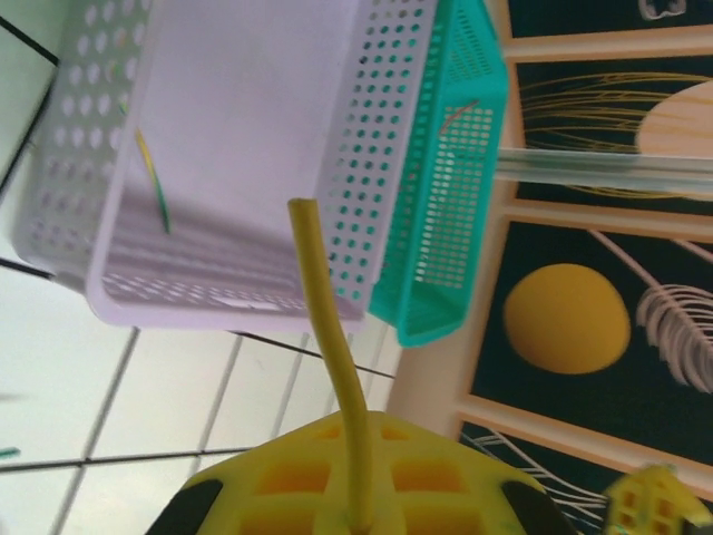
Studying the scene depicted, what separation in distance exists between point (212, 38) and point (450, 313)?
438 millimetres

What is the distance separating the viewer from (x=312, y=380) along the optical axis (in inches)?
19.10

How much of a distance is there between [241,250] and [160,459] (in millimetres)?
164

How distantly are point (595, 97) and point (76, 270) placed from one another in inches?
25.90

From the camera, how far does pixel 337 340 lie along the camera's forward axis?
6.3cm

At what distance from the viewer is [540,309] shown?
0.71 m

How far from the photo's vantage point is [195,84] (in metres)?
0.28

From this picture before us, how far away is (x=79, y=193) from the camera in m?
0.18

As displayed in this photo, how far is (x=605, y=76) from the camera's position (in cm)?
55.9

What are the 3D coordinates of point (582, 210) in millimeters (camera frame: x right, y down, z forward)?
(381, -100, 733)

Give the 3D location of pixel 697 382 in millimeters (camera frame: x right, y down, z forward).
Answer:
(474, 156, 601)

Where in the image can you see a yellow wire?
(329, 336)

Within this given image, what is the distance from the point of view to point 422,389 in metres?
0.74

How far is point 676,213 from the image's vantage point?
674 millimetres

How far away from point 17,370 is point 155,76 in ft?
0.58

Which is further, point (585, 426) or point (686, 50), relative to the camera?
point (585, 426)

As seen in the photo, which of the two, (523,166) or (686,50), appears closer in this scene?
(686,50)

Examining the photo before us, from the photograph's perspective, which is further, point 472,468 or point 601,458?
point 601,458
